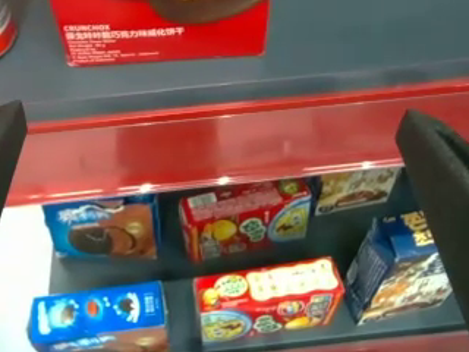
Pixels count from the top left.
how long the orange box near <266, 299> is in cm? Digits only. 14.2
